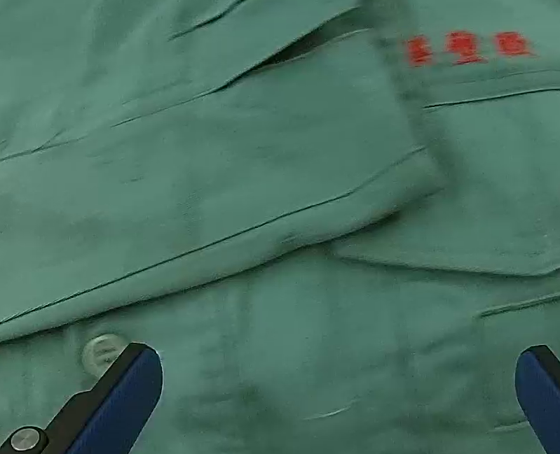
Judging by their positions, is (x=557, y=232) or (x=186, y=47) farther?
(x=186, y=47)

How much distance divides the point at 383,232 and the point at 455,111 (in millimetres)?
48

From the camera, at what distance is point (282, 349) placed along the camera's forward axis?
0.122 m

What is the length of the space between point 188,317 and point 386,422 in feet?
0.218

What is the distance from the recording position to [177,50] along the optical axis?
14.6 centimetres

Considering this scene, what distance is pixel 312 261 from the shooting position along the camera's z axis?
126 millimetres

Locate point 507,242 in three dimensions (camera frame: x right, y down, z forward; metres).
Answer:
(0.068, 0.005, 0.117)

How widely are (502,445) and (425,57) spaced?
130mm

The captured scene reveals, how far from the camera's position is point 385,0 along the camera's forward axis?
0.140 m

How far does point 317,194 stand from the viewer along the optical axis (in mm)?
129

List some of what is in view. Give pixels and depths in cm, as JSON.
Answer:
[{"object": "green button-up shirt", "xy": [305, 137], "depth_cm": 13.2}]

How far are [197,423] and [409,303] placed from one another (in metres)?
0.073

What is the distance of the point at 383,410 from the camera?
11.5 cm

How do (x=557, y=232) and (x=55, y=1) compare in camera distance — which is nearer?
(x=557, y=232)

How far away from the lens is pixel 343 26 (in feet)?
0.455

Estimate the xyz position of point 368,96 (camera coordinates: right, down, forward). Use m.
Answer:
(0.028, -0.042, 0.131)

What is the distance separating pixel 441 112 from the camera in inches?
5.09
